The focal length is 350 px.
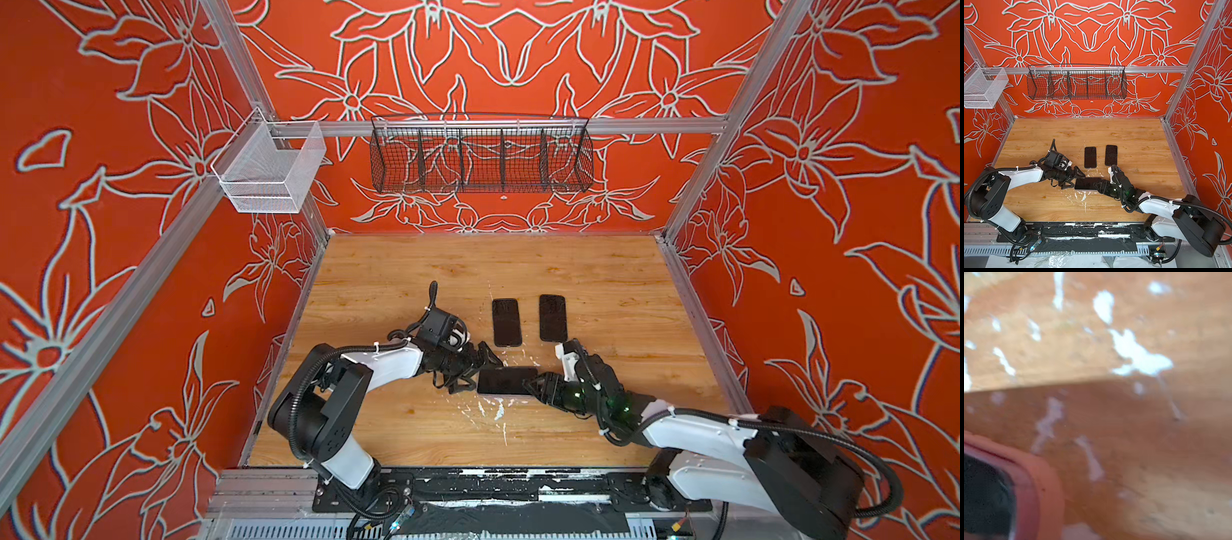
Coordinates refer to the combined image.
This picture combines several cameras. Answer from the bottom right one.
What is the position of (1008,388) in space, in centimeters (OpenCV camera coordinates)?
(-3.5, -0.7, 14.1)

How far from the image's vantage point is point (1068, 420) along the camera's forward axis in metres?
0.128

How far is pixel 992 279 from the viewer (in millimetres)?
151

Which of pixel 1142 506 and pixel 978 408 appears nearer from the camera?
pixel 1142 506

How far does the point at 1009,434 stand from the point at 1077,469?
0.105 ft

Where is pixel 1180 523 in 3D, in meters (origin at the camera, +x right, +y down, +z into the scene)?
(0.021, 0.031, 0.111)

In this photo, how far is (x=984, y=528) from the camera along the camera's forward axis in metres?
0.090

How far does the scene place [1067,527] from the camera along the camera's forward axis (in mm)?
124

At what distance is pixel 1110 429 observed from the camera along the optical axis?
0.121 m

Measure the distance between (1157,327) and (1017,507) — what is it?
0.066m

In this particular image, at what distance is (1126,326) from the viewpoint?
123mm

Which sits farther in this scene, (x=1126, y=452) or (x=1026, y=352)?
(x=1026, y=352)

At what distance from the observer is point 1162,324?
11.9 cm

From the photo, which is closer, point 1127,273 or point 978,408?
point 1127,273

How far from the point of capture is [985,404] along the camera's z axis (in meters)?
0.146

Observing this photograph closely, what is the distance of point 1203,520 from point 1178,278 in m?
0.063
